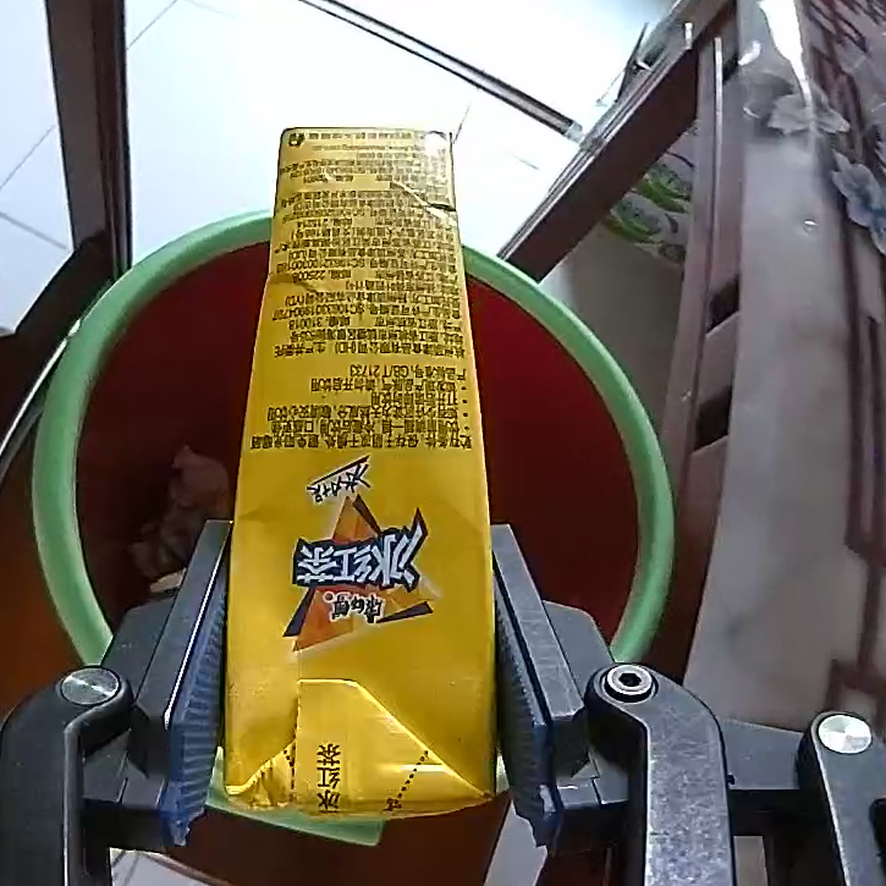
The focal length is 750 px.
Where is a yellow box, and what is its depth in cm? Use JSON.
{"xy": [362, 577], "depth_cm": 9.9}
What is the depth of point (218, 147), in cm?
115.0
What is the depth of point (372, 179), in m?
0.142
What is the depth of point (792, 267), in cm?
29.8
